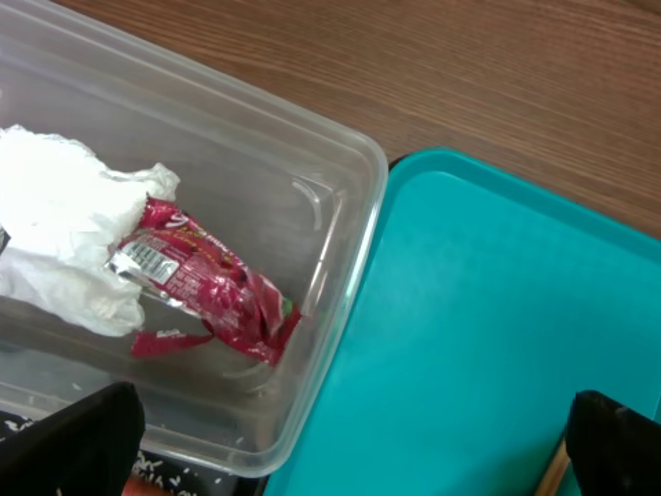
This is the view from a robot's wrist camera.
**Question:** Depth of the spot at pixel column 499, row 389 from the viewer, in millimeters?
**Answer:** It's roughly 342 mm from the lens.

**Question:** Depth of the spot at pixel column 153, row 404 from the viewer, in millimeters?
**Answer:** It's roughly 307 mm from the lens.

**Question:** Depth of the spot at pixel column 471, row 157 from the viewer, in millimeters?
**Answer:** It's roughly 333 mm from the lens.

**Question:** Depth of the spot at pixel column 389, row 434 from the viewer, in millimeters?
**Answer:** It's roughly 332 mm from the lens.

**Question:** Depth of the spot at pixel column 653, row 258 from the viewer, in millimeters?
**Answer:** It's roughly 357 mm from the lens.

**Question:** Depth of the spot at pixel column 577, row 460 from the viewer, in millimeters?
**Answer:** It's roughly 89 mm from the lens.

